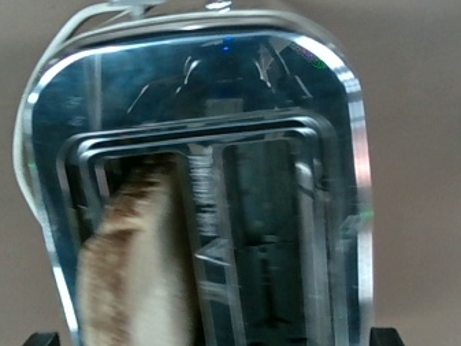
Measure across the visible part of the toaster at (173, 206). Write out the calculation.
True size ≈ 15.3 cm
Edges: (38, 218), (370, 191)
Apparent size = sqrt((370 - 38)^2 + (218 - 191)^2) = 333 px
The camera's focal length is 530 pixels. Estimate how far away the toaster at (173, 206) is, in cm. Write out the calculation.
Depth = focal length * true size / apparent size = 530 * 15.3 / 333 = 24.4 cm
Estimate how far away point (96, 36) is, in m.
0.221
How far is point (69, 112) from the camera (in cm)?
22.4
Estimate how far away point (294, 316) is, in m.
0.276
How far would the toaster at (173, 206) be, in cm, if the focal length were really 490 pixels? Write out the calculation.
Depth = focal length * true size / apparent size = 490 * 15.3 / 333 = 22.5 cm
